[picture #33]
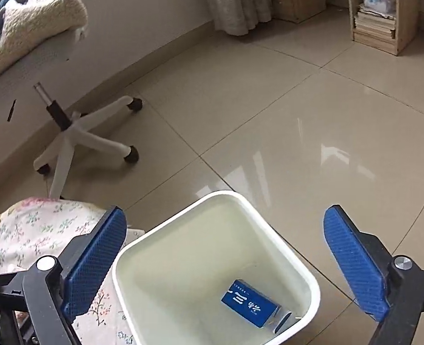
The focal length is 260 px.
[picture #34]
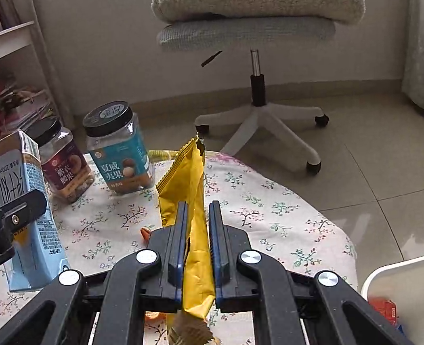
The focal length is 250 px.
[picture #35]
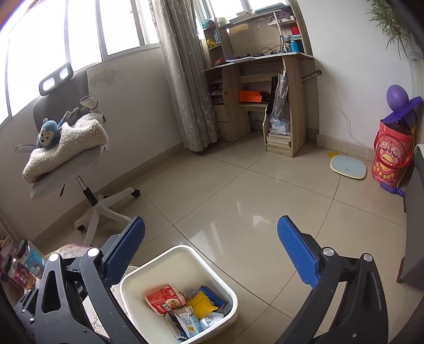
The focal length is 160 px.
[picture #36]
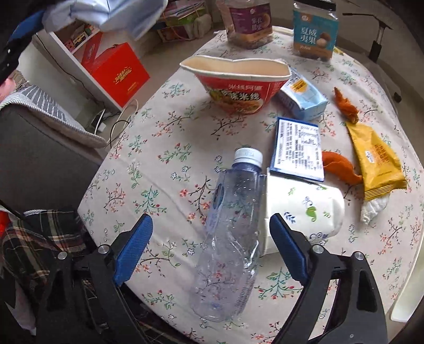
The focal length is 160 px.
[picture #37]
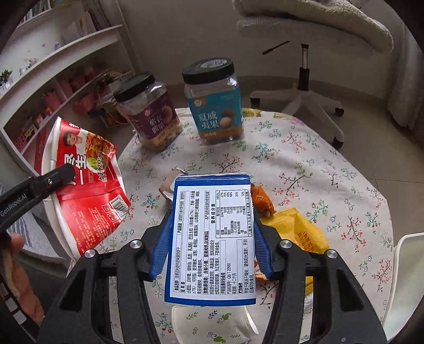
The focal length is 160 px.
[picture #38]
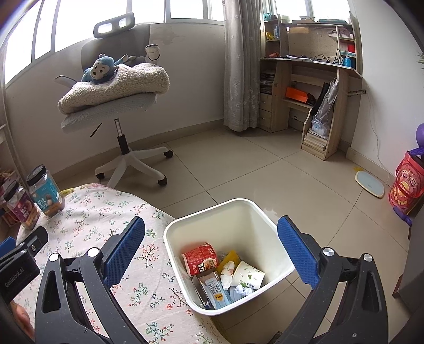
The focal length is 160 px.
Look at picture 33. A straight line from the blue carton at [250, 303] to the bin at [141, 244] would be 238 millimeters long.
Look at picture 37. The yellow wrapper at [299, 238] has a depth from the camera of 179 millimeters.
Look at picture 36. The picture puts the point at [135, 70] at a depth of 691 millimeters.
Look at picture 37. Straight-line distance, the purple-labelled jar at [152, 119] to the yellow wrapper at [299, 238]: 330 millimeters.
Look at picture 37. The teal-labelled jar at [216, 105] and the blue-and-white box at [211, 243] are 233 millimeters apart.
